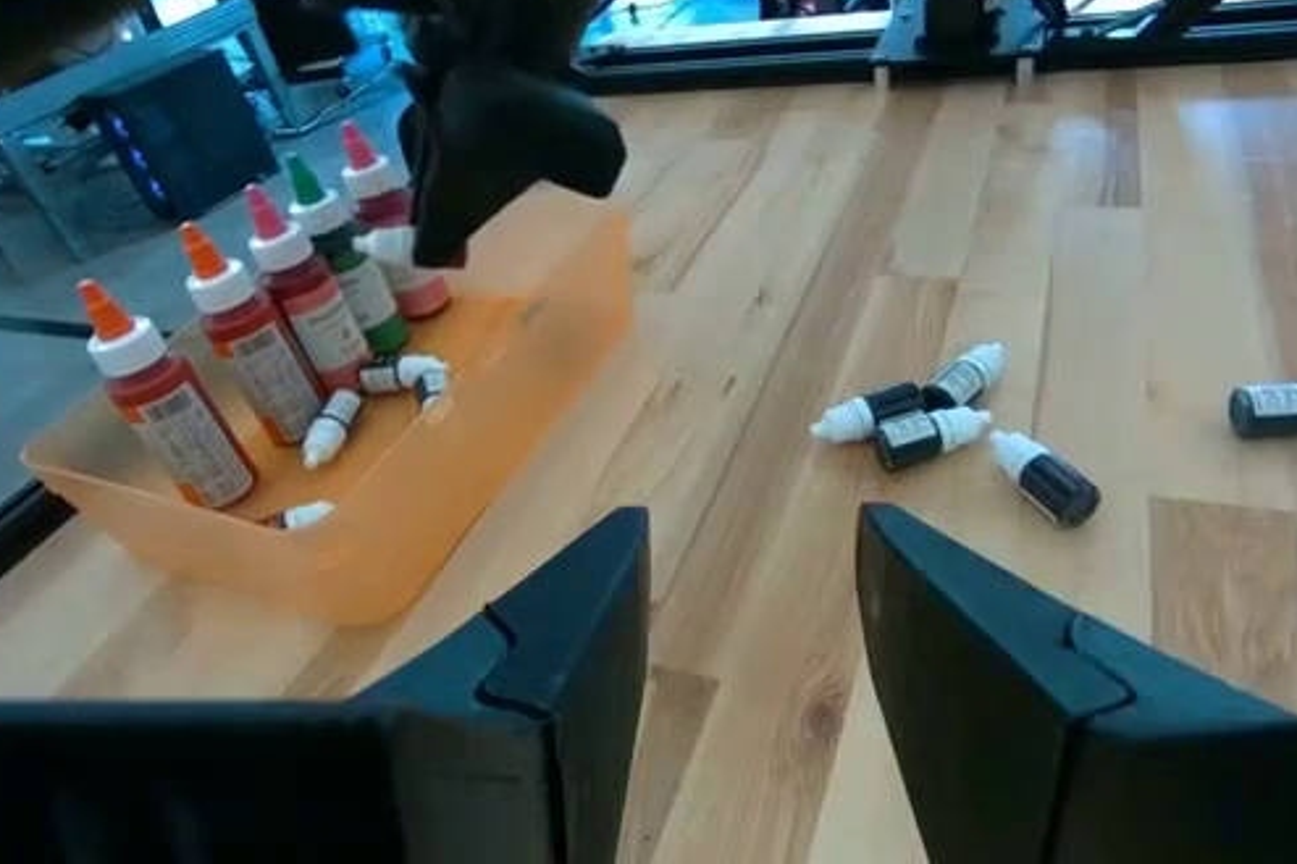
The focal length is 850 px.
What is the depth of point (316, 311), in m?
0.43
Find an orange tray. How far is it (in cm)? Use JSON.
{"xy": [531, 326], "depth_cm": 38.6}
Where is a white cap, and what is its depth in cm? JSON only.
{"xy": [129, 353], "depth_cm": 36.2}
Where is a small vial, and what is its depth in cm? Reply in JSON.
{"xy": [1056, 487], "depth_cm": 30.8}
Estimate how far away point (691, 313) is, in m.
0.47
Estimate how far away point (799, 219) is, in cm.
53.5
